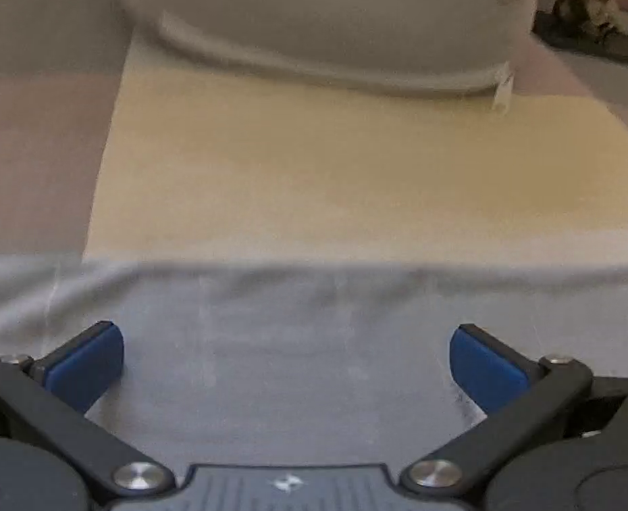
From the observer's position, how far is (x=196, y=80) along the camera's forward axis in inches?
10.15

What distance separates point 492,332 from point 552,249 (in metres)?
0.07

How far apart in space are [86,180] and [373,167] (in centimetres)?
13.2

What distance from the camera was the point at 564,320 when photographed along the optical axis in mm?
199

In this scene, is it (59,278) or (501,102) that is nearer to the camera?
(59,278)

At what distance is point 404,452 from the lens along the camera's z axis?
5.95 inches

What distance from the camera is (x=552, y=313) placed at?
7.86 inches

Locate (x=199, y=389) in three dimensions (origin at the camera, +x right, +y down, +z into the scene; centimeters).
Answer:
(-3.5, 4.2, 15.2)

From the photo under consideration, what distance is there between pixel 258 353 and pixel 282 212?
6.6cm

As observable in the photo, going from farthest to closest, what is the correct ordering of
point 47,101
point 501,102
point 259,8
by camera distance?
point 501,102 → point 259,8 → point 47,101

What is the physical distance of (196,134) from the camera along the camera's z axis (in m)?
0.23

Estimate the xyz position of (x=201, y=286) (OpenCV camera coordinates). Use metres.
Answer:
(-0.040, 0.011, 0.176)

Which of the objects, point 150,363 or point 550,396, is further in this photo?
point 150,363

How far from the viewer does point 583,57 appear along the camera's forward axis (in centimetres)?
39.6

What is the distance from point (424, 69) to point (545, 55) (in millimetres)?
176

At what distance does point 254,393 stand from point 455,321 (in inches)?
3.24

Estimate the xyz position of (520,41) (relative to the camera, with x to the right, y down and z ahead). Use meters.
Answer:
(0.141, -0.140, 0.297)

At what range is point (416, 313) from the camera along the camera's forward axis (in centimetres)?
18.7

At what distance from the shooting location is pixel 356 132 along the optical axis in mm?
252

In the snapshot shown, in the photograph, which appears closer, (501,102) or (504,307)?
(504,307)

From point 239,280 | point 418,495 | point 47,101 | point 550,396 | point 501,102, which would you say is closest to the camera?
point 418,495

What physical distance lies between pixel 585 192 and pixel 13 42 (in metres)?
0.36

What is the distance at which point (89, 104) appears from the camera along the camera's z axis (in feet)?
0.76
